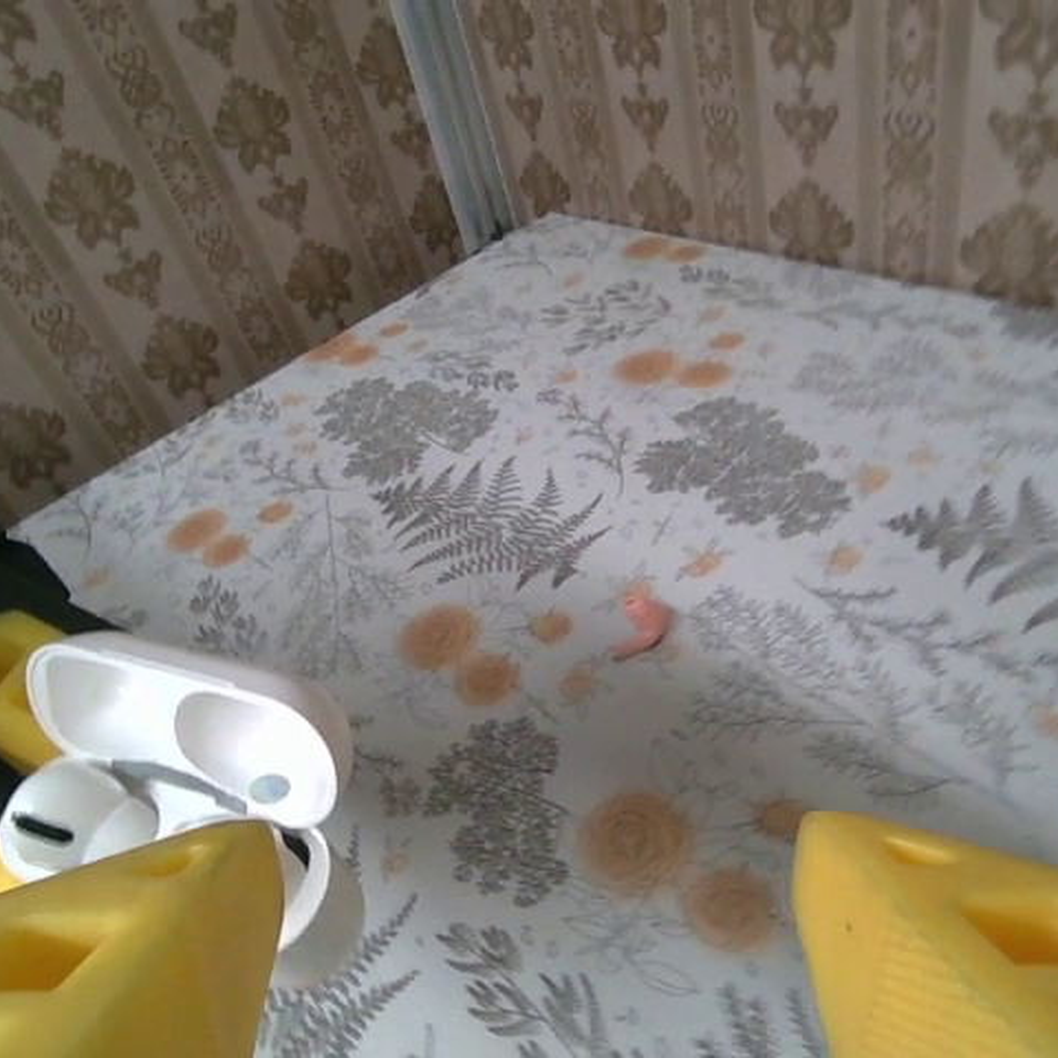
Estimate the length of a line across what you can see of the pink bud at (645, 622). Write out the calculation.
Real size ~ 2.5 cm
Opposite edges: (639, 652), (651, 596)
Apparent size = sqrt((651 - 639)**2 + (652 - 596)**2) = 57 px
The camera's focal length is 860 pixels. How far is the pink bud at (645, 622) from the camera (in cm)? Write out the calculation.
Distance = focal length * real size / apparent size = 860 * 2.5 / 57 = 37.7 cm
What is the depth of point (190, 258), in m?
0.70
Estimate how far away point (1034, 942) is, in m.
0.07
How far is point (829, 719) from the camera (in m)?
0.33
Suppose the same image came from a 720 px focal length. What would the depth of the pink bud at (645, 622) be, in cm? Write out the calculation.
Distance = focal length * real size / apparent size = 720 * 2.5 / 57 = 31.6 cm
